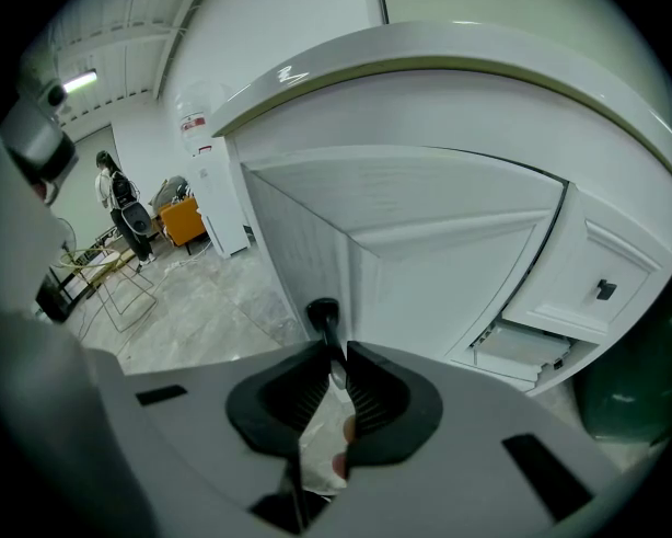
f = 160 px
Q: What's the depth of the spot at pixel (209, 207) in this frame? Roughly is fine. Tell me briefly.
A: Looks like 106 centimeters.
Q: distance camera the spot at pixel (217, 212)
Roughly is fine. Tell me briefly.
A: Maybe 112 centimeters.
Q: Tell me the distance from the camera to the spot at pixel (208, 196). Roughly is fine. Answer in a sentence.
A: The camera is 102 centimeters from the spot at pixel (208, 196).
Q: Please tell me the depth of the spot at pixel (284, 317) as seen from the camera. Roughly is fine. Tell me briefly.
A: 79 centimeters from the camera.
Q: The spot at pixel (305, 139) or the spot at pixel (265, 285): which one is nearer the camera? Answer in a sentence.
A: The spot at pixel (305, 139) is in front.
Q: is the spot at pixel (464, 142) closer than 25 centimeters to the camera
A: yes
